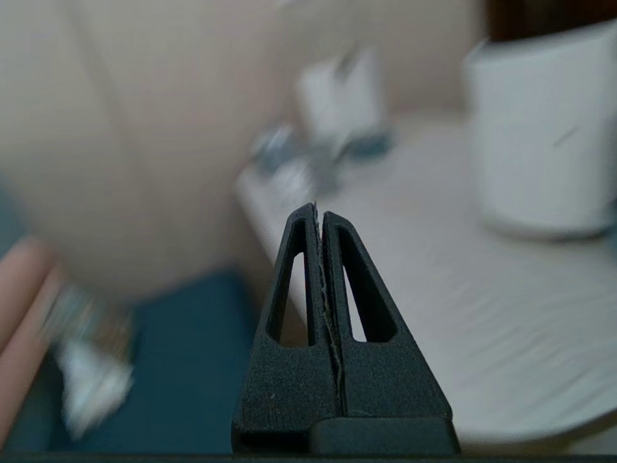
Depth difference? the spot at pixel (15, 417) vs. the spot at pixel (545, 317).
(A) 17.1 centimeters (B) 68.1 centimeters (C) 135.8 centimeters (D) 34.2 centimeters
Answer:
D
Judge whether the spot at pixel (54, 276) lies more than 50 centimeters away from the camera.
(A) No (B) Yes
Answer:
B
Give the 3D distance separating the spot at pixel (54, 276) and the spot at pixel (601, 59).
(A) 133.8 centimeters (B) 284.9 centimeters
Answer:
A
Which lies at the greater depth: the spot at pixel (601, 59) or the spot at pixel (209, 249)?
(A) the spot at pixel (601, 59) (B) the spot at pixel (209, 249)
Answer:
B
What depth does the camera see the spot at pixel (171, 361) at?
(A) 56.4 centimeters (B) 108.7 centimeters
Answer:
B
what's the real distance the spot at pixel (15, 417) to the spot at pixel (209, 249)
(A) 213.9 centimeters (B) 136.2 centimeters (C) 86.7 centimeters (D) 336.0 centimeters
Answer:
C
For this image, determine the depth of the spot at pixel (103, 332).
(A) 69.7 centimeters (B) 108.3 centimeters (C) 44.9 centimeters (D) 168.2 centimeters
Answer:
B
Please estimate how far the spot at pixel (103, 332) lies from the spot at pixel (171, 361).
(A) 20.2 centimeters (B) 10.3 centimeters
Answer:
A
